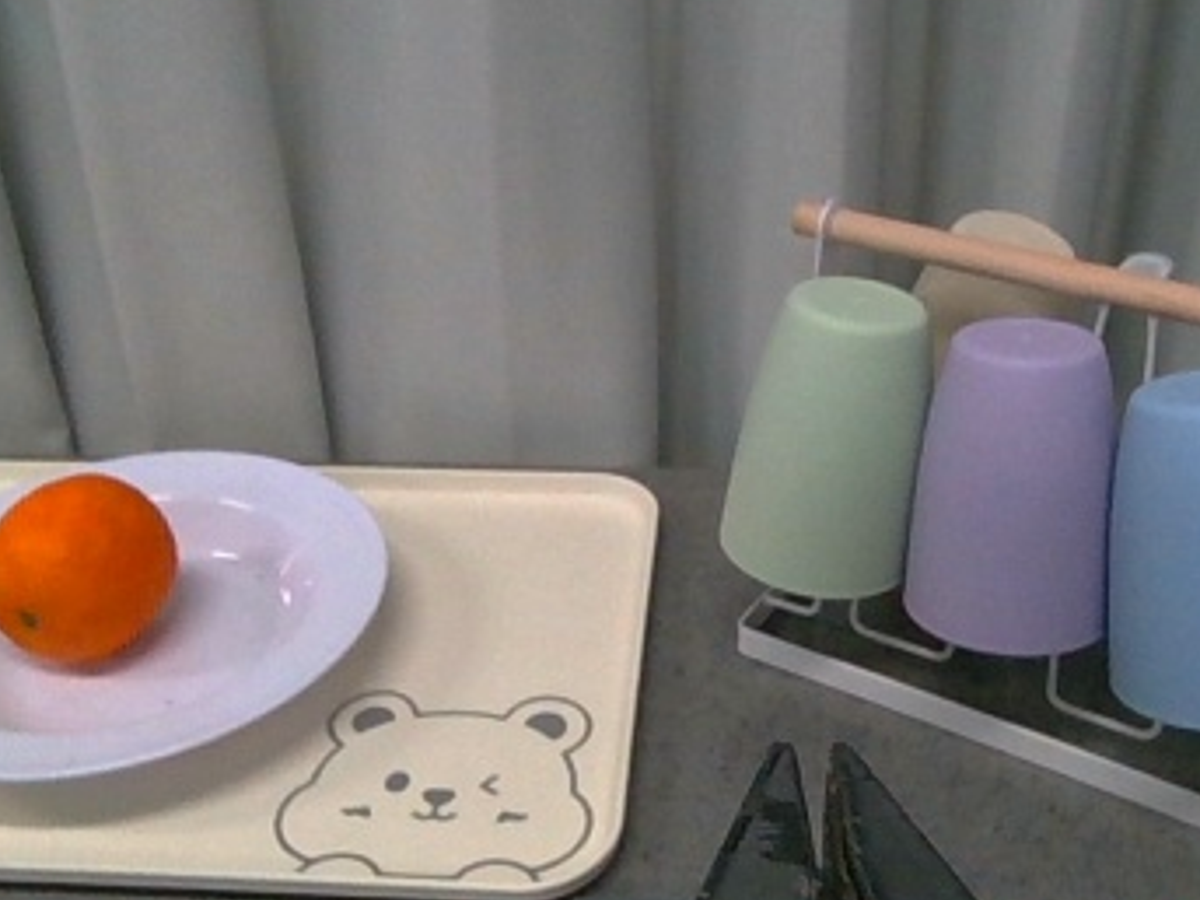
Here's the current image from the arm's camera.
Measuring x from the photo's centre, increasing to the left, is the orange located at (x=78, y=562)'s horizontal error negative or positive? Format: JSON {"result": "positive"}
To slide the cup rack located at (x=1051, y=712) away from the centre of the photo, which side of it should I push, right or left? Format: JSON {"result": "left"}
